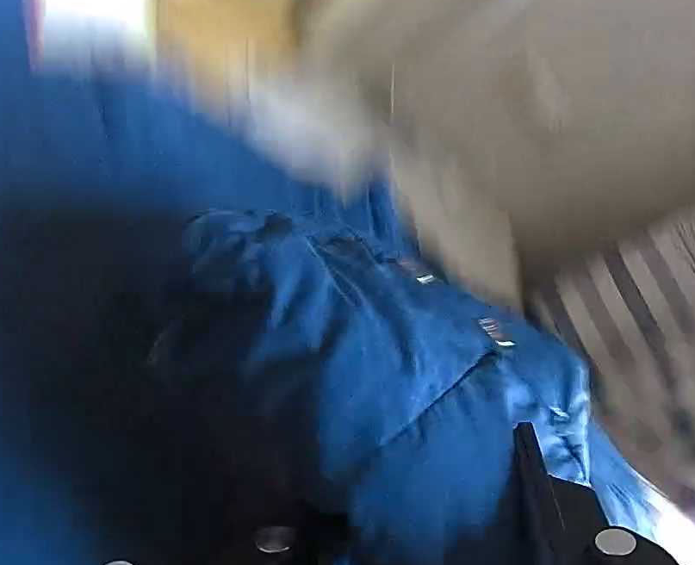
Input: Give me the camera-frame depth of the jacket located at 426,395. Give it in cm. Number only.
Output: 10.8
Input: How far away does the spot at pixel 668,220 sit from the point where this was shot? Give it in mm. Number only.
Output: 794
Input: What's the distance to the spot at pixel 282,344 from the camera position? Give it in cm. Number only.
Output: 10.9
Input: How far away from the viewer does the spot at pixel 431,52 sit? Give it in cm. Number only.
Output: 93.7
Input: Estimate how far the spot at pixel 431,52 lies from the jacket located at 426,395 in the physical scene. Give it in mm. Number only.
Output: 955
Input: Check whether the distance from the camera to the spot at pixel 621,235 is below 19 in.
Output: No
